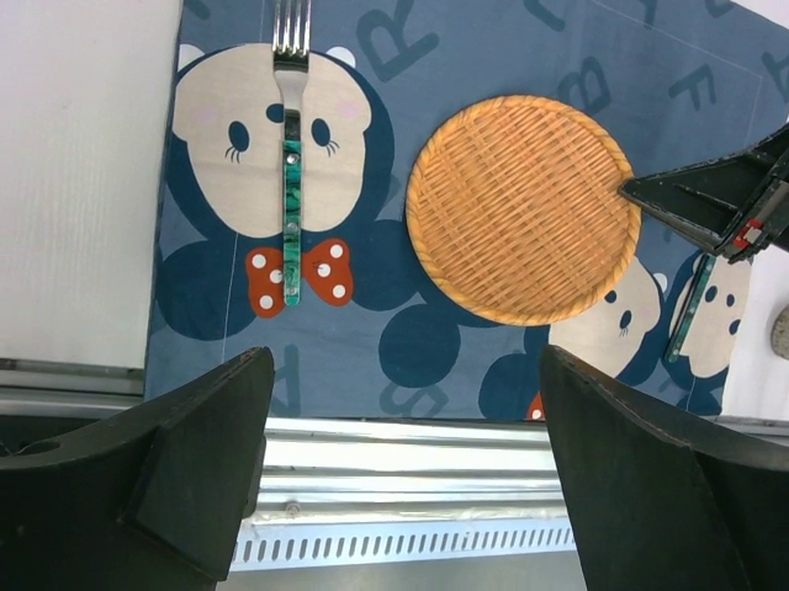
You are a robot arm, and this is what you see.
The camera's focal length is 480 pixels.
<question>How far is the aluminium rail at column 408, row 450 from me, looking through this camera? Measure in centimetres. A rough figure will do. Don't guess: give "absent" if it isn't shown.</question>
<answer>41</answer>
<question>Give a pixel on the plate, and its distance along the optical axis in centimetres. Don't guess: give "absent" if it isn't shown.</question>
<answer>column 524, row 206, 39 cm</answer>
